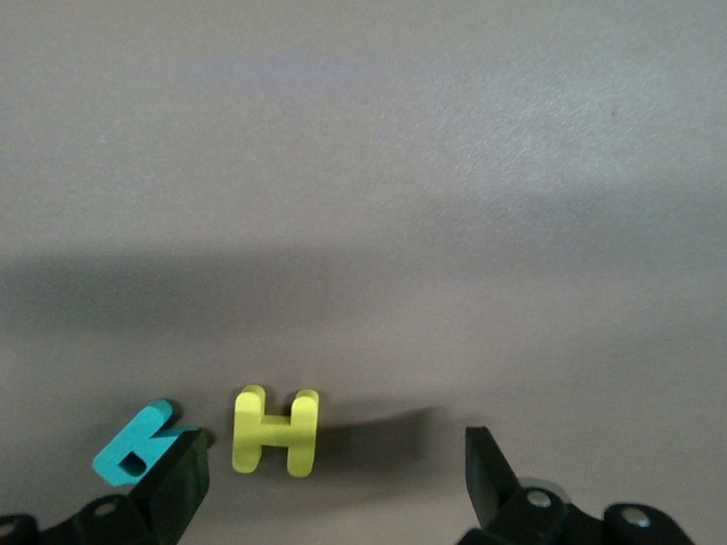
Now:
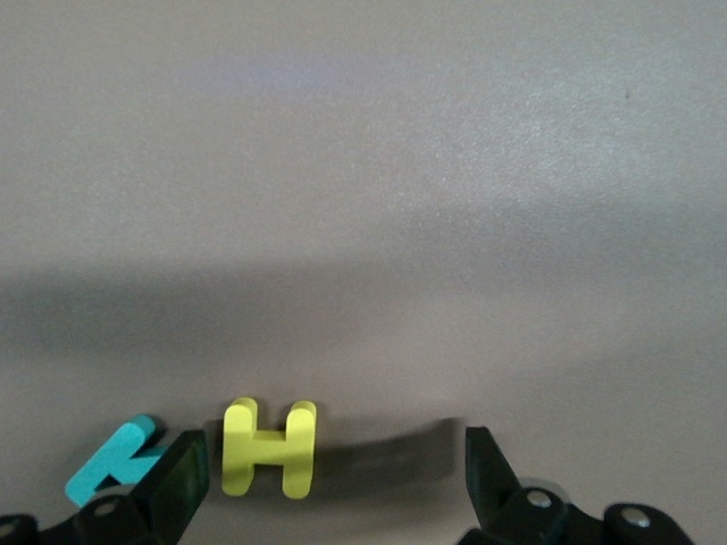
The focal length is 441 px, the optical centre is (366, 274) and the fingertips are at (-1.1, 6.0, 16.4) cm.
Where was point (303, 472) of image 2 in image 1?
[306, 454]
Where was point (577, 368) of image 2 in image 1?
[575, 357]
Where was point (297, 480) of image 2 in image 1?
[300, 461]
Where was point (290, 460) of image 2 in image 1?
[294, 443]
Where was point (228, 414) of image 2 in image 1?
[239, 400]
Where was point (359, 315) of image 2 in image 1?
[361, 302]
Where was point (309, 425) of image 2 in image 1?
[311, 411]
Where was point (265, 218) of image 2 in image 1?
[269, 206]
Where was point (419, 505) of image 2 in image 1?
[414, 478]
